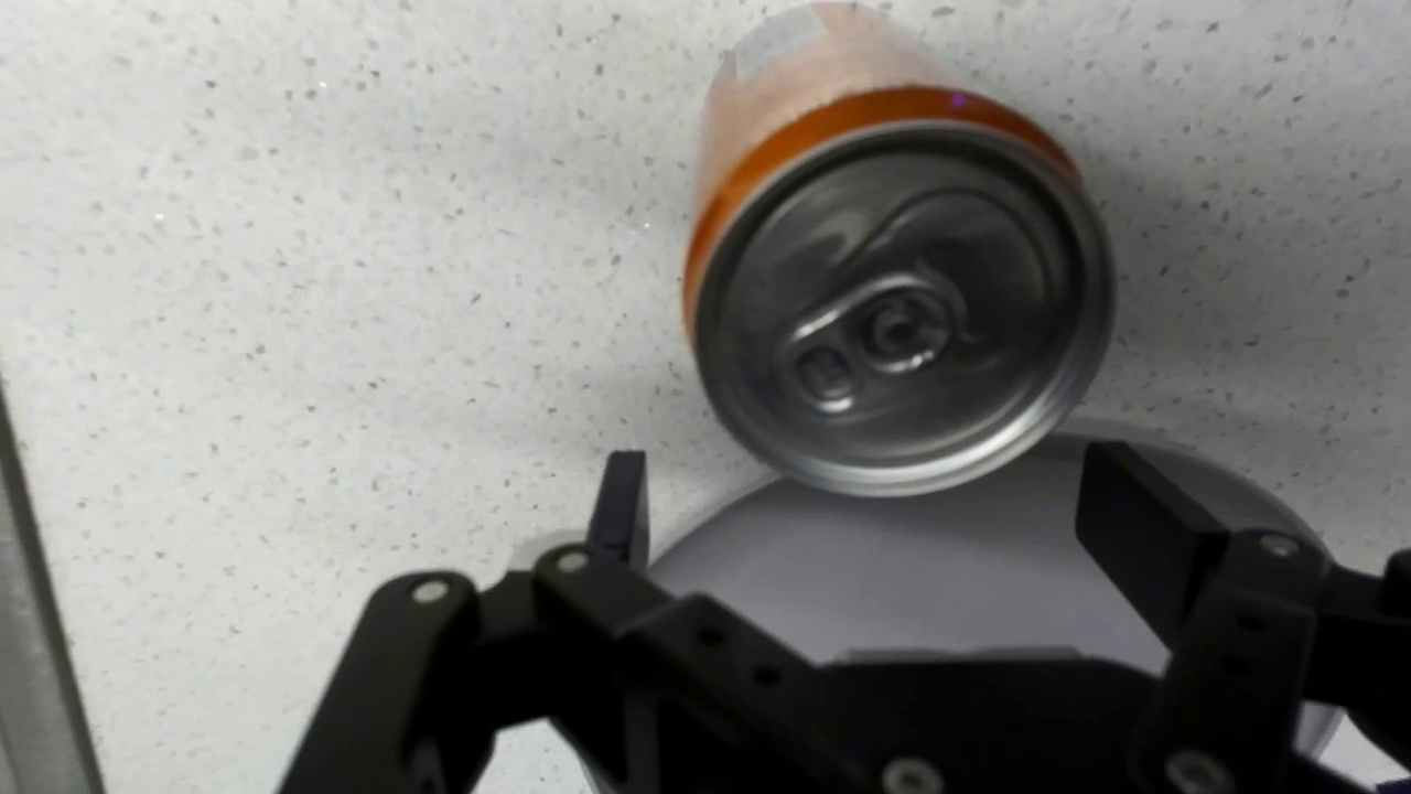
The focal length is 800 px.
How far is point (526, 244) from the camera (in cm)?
20.8
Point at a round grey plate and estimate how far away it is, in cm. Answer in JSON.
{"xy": [952, 569], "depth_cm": 26.1}
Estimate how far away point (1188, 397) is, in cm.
23.0
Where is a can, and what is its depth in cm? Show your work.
Position in the image: (898, 288)
Edges: (694, 229), (1114, 281)
Span in the image = √((1114 − 694)² + (281 − 229)²) = 423 px
Real span ≈ 5.3 cm
Depth = focal length × real span / span in the image = 800 × 5.3 / 423 = 10.0 cm
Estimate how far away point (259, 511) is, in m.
0.256
